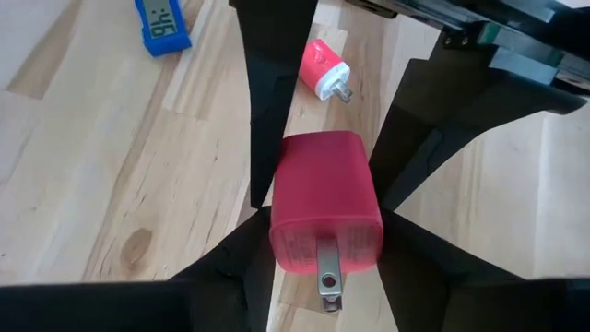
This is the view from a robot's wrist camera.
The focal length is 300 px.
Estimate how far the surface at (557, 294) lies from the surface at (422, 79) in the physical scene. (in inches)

I'd say 2.9 inches.

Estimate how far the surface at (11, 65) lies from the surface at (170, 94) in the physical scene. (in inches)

I'd say 5.3 inches.

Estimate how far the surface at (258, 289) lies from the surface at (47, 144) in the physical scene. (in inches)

I'd say 9.7 inches.

